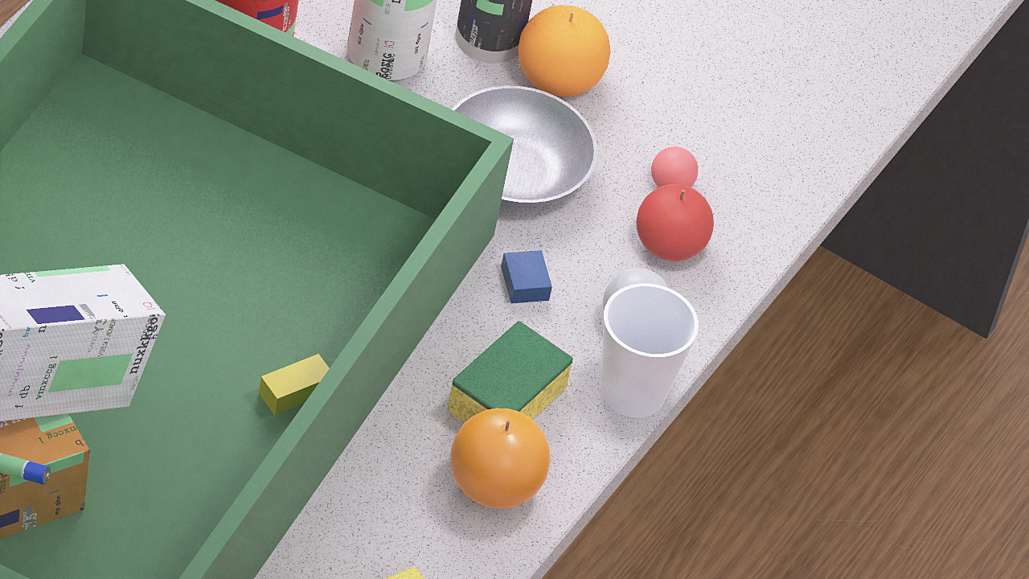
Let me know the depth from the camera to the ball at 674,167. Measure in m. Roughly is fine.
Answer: 3.5 m
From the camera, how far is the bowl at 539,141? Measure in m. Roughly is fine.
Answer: 3.5 m
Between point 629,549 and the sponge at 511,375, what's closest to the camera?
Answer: The sponge at 511,375
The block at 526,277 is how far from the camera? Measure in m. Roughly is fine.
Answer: 3.4 m
